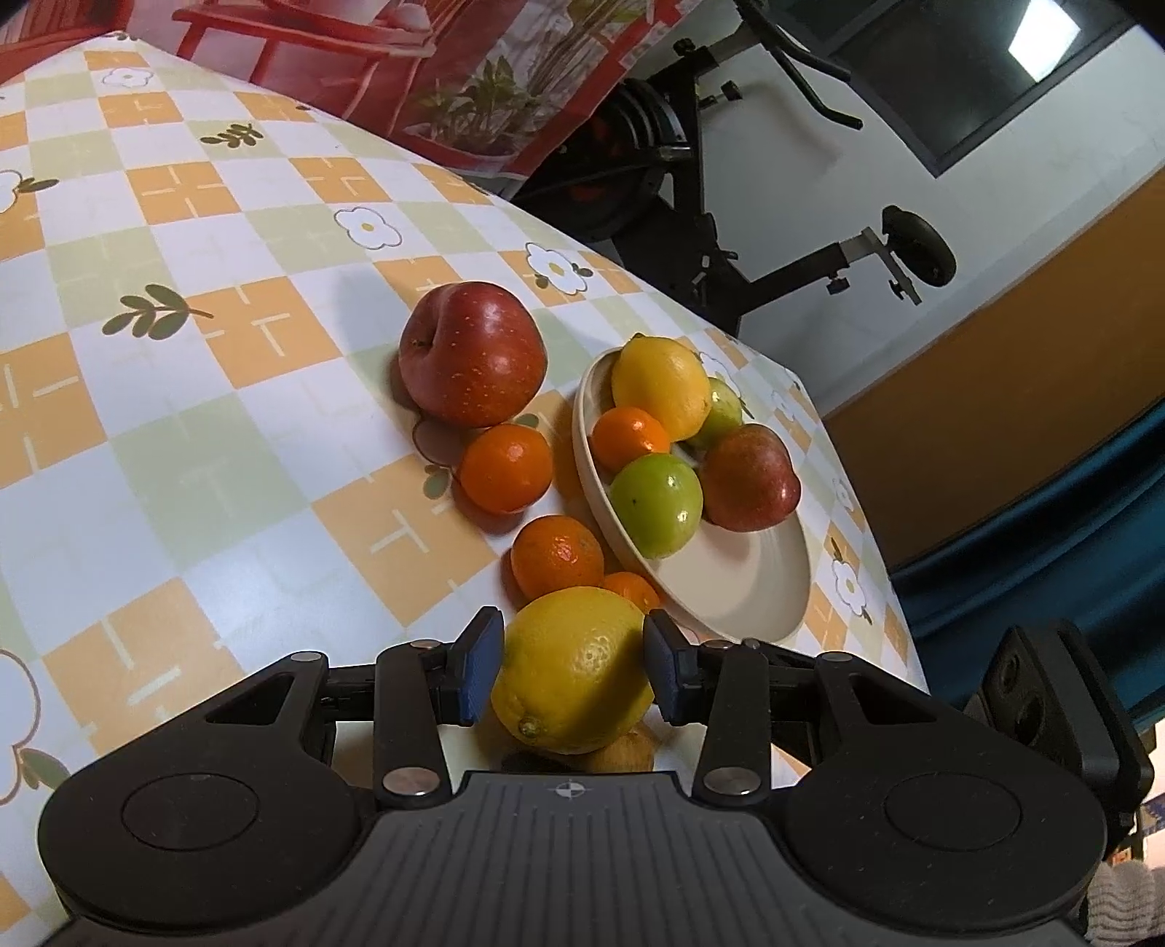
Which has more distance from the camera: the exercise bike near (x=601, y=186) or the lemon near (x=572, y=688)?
As for the lemon near (x=572, y=688) and the exercise bike near (x=601, y=186), the farther away is the exercise bike.

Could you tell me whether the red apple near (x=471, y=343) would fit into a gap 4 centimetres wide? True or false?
false

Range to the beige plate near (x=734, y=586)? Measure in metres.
The beige plate near (x=734, y=586) lies at roughly 0.312 metres from the camera.

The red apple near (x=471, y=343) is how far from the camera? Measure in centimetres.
The estimated depth of the red apple near (x=471, y=343) from the camera is 19.3 centimetres.

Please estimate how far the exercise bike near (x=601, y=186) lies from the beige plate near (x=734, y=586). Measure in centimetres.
Taking depth into account, the exercise bike near (x=601, y=186) and the beige plate near (x=734, y=586) are 120.8 centimetres apart.

